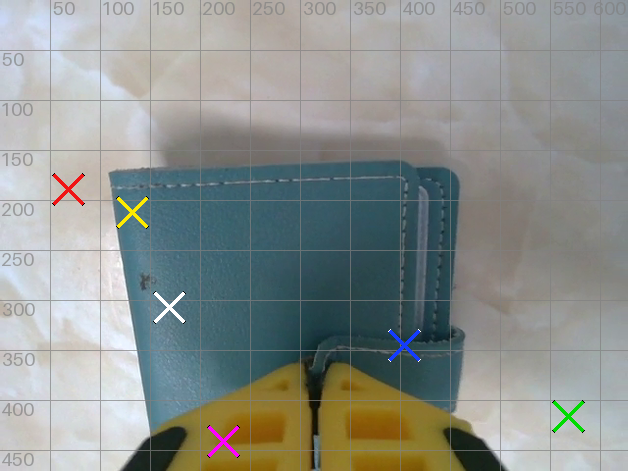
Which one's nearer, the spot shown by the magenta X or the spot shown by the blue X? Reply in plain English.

The spot shown by the magenta X is closest.

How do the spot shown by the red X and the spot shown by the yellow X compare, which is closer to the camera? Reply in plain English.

That's the spot shown by the yellow X.

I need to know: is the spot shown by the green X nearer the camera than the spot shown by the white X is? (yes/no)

No.

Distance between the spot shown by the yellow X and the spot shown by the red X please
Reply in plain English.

I'd say 3.6 centimetres.

